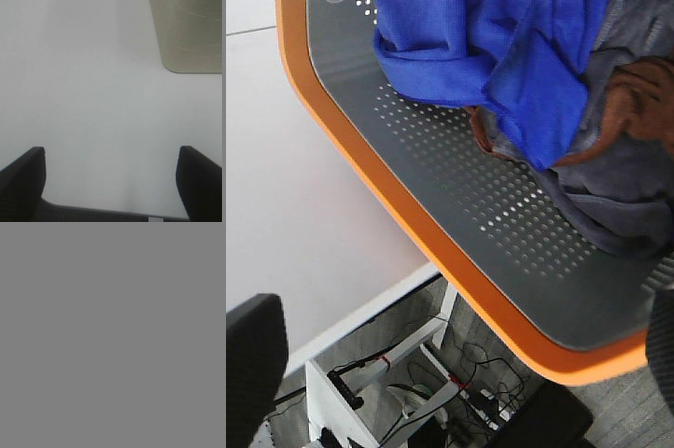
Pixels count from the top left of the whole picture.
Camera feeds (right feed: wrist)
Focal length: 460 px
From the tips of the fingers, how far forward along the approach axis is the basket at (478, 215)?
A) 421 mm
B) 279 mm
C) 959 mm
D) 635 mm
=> B) 279 mm
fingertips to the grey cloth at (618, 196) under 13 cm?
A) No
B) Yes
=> A) No
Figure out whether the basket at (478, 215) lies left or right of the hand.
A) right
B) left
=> A) right
